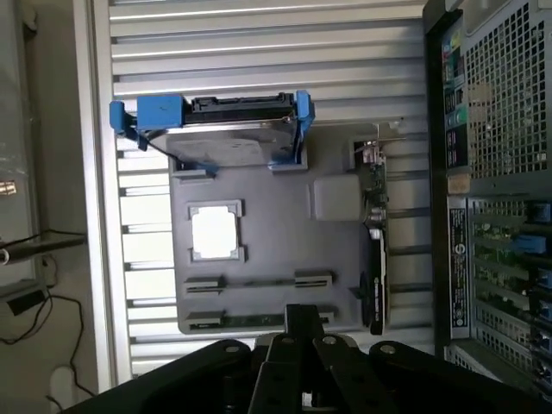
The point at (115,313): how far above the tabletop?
About 0 millimetres.
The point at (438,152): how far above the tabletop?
About 18 millimetres.
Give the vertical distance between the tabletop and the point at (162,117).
About 162 millimetres.
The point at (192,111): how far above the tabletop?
About 156 millimetres.
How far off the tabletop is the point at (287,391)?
About 279 millimetres.
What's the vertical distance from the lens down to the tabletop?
About 357 millimetres.
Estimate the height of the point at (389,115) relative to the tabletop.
About 0 millimetres.
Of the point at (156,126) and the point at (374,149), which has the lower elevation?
The point at (374,149).
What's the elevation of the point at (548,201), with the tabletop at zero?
About 148 millimetres.
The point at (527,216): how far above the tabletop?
About 127 millimetres.
